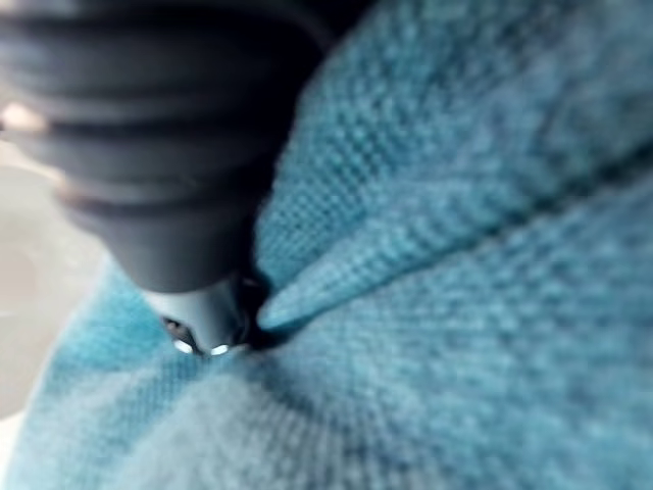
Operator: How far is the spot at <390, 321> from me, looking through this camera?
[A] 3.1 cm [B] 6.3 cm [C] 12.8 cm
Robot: [B]
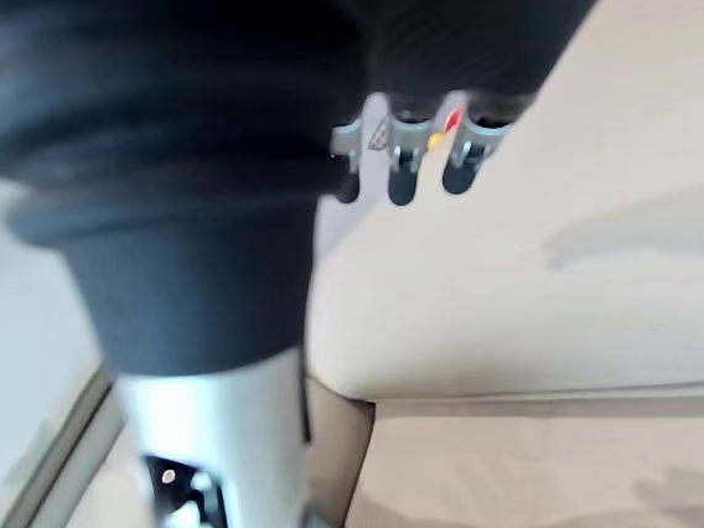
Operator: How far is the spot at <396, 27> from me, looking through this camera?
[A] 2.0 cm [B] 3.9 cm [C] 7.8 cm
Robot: [C]
